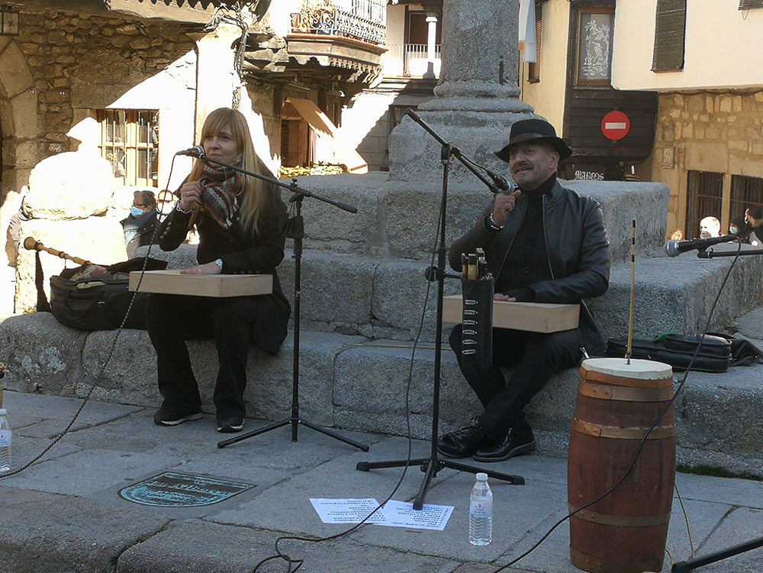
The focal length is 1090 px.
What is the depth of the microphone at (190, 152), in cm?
445.3
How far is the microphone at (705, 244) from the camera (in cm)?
333.0
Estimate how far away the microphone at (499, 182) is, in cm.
435.2
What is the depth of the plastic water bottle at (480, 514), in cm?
355.9
